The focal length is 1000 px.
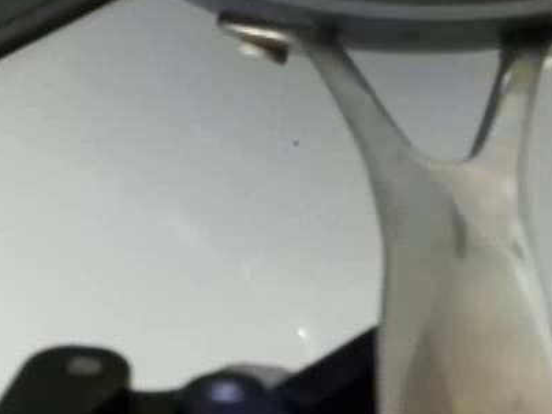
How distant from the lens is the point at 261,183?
256 mm

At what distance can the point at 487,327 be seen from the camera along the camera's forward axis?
0.137 meters

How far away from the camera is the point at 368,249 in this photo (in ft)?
0.814

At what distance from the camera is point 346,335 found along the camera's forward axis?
0.238 m

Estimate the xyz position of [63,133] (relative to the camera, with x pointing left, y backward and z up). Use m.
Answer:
(0.056, -0.264, 0.019)

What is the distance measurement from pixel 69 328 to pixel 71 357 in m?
0.118

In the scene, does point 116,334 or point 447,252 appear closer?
point 447,252

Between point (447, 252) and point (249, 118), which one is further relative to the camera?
point (249, 118)

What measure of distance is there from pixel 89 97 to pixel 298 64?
5.7cm

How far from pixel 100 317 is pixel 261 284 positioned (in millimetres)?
40

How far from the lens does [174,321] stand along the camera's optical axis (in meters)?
0.240

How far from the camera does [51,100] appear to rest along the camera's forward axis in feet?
0.881

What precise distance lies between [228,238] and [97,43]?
0.071m

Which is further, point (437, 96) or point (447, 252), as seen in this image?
point (437, 96)

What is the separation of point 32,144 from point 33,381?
0.152 meters

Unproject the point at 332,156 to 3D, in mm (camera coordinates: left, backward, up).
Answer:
(-14, -260, 13)

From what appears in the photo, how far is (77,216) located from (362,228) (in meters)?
0.072

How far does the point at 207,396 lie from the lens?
0.120 meters

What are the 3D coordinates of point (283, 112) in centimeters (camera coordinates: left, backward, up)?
(-0.2, -26.6, 2.5)

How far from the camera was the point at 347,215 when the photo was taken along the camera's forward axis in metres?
0.252

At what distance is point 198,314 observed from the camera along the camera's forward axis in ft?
0.789
